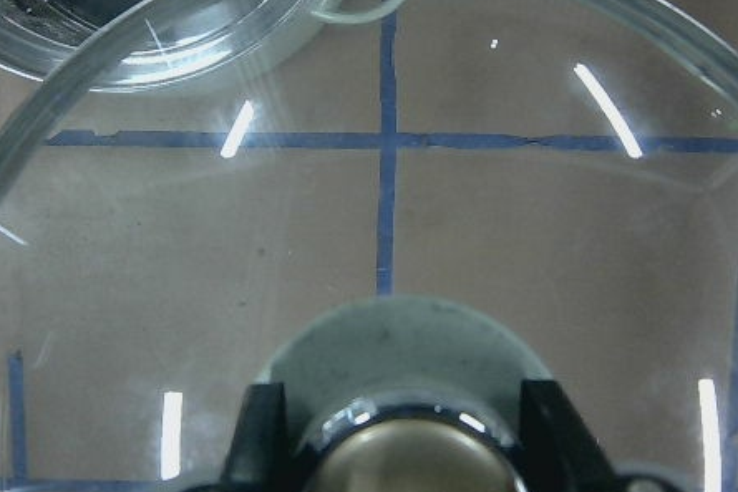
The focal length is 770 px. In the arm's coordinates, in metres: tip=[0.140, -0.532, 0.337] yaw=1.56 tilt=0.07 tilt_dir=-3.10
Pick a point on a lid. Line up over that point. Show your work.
Lid: at (538, 153)
Where the gripper would land: (401, 423)
Error right in the picture ≈ 0.111 m
Error up in the picture ≈ 0.038 m
Picture right, in the arm's axes = (cos(yaw), sin(yaw)) = (cos(1.56), sin(1.56)) = (0.011, 1.000)
Picture up, in the arm's axes = (-sin(yaw), cos(yaw)) = (-1.000, 0.011)
Move = error right × picture right + error up × picture up = 0.111 × (0.011, 1.000) + 0.038 × (-1.000, 0.011) = (-0.037, 0.111) m
Target = tip + move = (0.140, -0.532) + (-0.037, 0.111) = (0.103, -0.421) m
Distance to move = √((-0.037)² + 0.111²) = 0.117 m
Lined up to begin with (within 0.02 m)? 0.117 ≥ 0.02, so no
